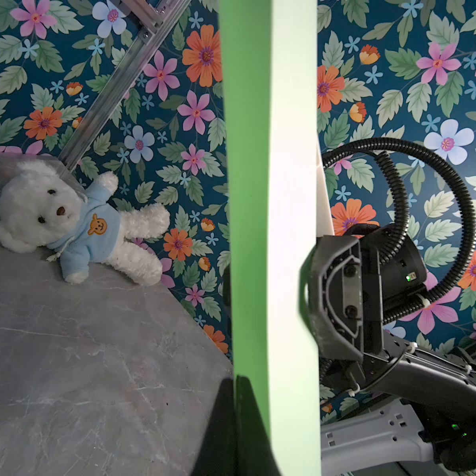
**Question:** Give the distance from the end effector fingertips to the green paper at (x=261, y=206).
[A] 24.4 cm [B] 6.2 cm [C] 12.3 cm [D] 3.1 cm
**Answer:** B

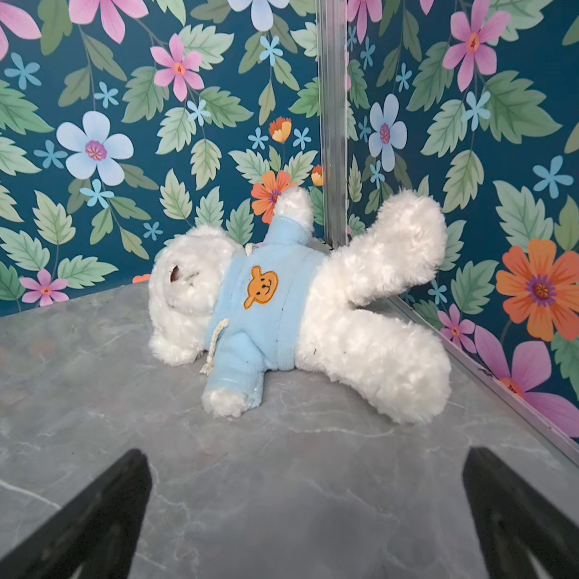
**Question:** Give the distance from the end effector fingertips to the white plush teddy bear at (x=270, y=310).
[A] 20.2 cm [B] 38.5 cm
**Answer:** A

